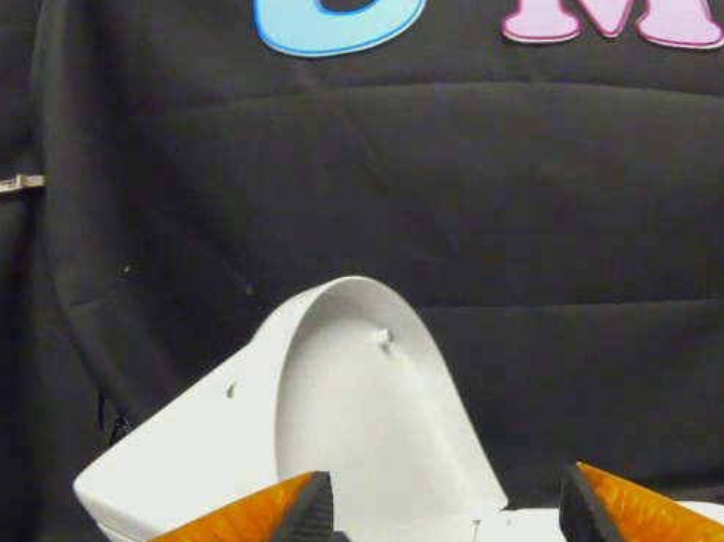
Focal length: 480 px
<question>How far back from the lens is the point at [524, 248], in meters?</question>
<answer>The depth is 0.701 meters.</answer>
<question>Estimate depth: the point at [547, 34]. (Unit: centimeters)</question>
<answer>Close to 58.5 centimeters.</answer>
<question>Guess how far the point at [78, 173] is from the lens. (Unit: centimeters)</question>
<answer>That's 83.1 centimeters.</answer>
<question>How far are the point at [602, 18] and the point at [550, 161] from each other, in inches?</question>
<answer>10.7 inches</answer>
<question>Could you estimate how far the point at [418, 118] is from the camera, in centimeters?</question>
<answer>That's 67.7 centimeters.</answer>
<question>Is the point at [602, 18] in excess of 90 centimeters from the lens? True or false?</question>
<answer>False</answer>
